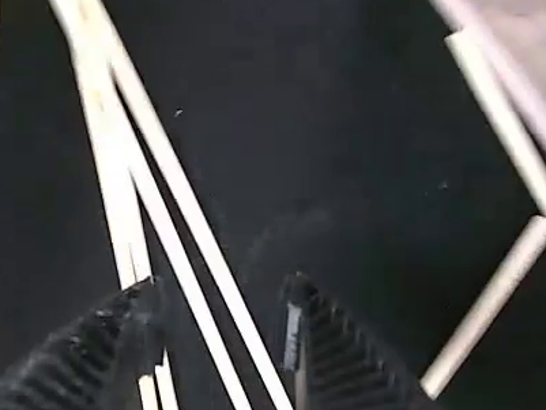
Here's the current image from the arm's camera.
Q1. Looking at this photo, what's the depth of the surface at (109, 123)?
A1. approx. 21.5 centimetres

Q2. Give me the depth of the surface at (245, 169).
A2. approx. 22.5 centimetres

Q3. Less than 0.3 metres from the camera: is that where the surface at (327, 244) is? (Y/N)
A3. Y

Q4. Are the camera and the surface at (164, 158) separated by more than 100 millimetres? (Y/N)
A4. Y

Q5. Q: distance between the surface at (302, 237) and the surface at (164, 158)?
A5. approx. 6.0 centimetres

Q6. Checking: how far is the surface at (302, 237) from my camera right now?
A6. approx. 23.3 centimetres

